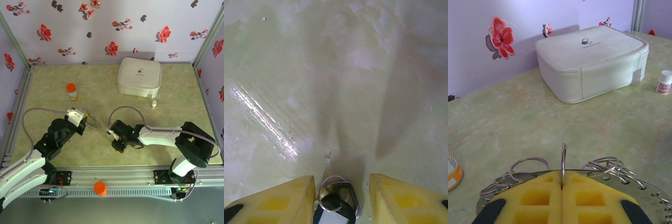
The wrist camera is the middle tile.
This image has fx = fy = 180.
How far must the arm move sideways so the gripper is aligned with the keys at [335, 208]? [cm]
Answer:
left by 0.4 cm
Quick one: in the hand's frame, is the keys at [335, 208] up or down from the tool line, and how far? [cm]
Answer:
down by 1.7 cm
